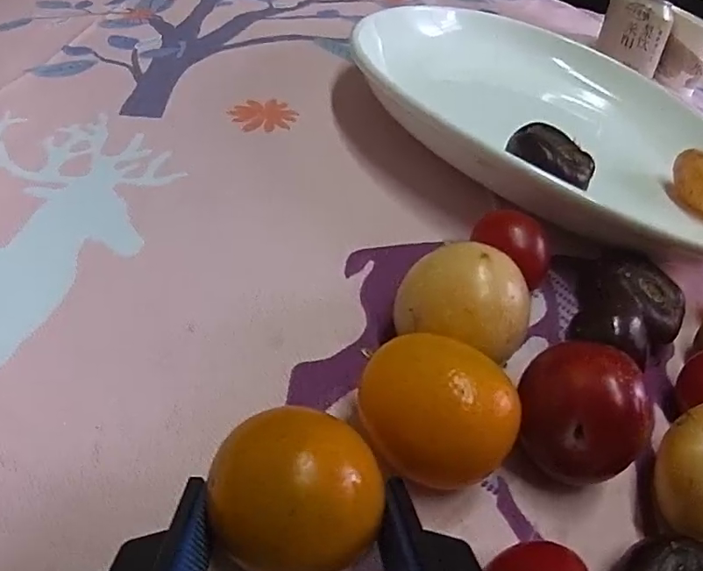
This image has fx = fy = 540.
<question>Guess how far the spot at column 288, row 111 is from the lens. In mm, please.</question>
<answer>About 260 mm from the camera.</answer>
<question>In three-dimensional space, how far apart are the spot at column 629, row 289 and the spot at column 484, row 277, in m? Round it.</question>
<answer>It's about 0.07 m.</answer>
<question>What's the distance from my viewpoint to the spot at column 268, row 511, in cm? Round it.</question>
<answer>Depth: 9 cm.</answer>
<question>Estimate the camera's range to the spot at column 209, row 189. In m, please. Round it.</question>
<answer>Estimated at 0.21 m.</answer>
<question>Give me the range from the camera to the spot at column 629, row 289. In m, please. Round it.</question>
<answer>Its depth is about 0.18 m.</answer>
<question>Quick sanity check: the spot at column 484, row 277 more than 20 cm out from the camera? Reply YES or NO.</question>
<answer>NO</answer>
